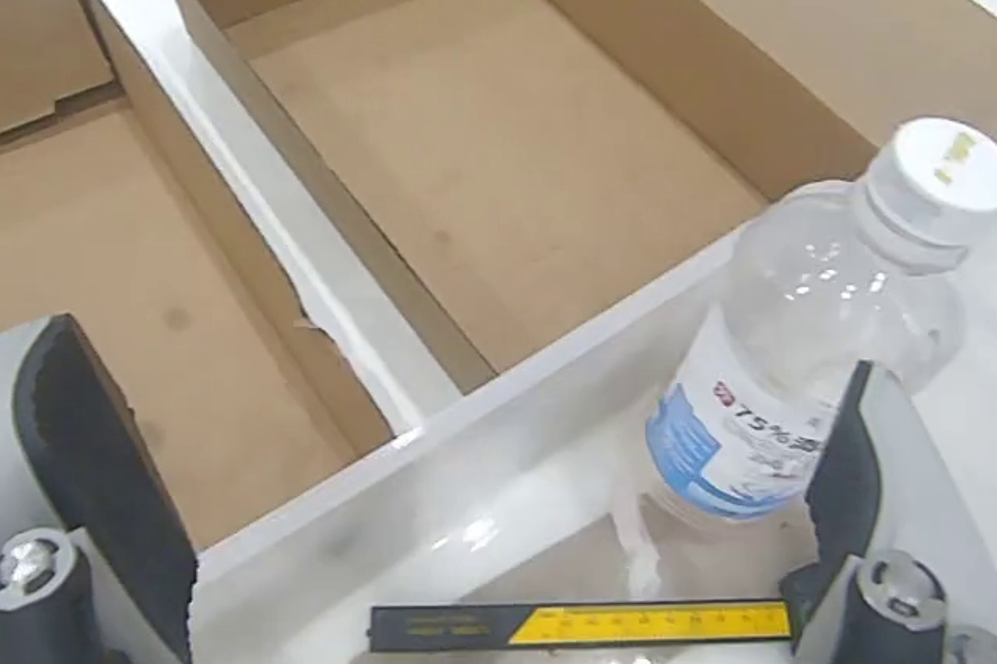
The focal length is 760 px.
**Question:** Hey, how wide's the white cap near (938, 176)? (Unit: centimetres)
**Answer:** Approximately 2.8 cm.

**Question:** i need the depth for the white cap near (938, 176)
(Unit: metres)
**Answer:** 0.166 m or so.

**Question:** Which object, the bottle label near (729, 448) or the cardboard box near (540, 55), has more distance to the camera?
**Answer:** The cardboard box lies farther out.

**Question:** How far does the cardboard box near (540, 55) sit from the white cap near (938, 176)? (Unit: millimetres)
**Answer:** I get 314 mm.

